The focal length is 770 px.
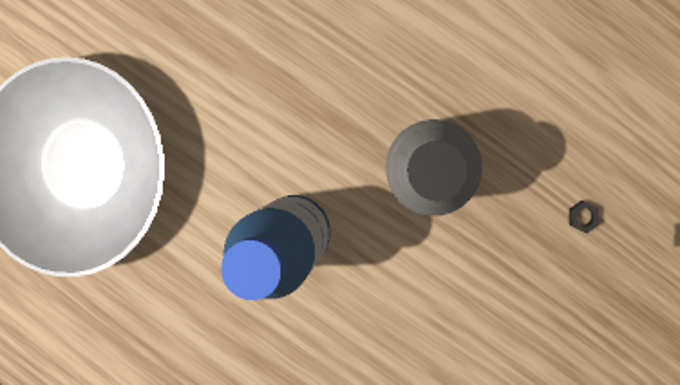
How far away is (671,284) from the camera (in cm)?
50.8

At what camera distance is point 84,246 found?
20.48 inches

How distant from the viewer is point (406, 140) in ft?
1.36

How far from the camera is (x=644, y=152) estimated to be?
0.50 meters

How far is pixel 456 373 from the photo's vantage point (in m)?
0.53

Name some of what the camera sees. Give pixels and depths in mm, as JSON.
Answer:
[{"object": "bottle", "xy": [433, 167], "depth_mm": 383}, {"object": "bowl", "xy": [66, 167], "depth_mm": 533}, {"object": "nut", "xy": [574, 217], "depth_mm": 500}]

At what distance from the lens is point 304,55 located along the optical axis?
517mm

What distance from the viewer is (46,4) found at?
1.737 feet
